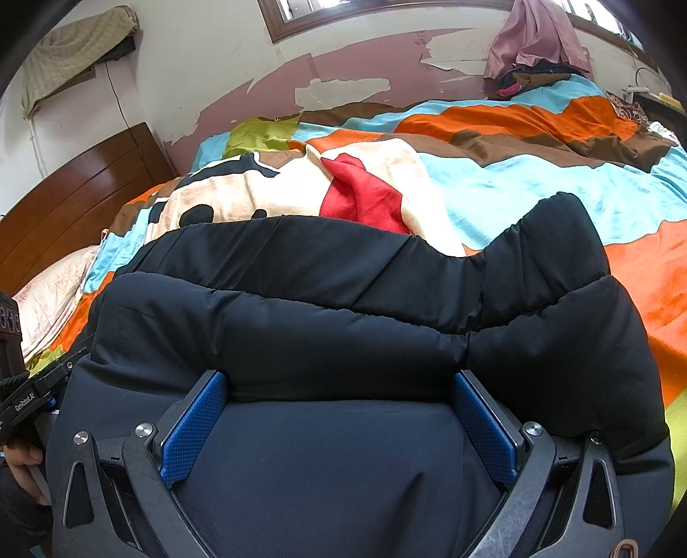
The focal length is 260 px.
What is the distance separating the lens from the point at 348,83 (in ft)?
2.390

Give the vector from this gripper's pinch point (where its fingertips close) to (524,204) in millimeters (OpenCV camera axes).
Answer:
(203, -140, 97)

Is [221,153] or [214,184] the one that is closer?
[214,184]

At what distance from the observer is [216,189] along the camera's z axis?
1.321 feet

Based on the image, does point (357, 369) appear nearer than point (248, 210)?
Yes

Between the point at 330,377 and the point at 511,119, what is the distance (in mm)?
616

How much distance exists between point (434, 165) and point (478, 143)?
141 millimetres

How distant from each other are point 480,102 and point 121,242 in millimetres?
1007

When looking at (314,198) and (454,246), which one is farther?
(314,198)

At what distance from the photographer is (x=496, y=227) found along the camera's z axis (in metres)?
0.212

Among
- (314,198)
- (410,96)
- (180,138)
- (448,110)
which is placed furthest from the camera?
(180,138)

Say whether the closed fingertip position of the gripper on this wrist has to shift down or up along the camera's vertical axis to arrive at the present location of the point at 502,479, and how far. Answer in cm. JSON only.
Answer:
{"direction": "down", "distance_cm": 1.9}

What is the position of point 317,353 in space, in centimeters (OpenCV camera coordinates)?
(-0.9, 2.3, 10.7)

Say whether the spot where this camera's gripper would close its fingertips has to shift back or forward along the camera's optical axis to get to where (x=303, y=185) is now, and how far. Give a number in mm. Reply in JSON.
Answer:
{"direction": "forward", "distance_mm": 217}

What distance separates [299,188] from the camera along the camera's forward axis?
34.1 cm

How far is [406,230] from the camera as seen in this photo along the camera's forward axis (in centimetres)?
22.8

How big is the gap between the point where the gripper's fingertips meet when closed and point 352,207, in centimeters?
19.5

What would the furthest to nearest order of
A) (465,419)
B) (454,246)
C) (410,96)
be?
(410,96) > (454,246) > (465,419)

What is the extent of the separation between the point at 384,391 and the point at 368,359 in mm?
17

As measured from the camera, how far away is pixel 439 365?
10.5cm

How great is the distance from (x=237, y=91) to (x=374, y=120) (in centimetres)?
71.4

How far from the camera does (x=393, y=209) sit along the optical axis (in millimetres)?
242

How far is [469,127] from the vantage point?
0.402 metres

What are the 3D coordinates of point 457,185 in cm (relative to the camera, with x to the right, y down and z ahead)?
(14.4, -13.8, 28.1)

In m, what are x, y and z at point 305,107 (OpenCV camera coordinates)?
(-0.139, -0.751, 0.837)

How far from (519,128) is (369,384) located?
58.8 cm

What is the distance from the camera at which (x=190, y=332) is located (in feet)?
0.375
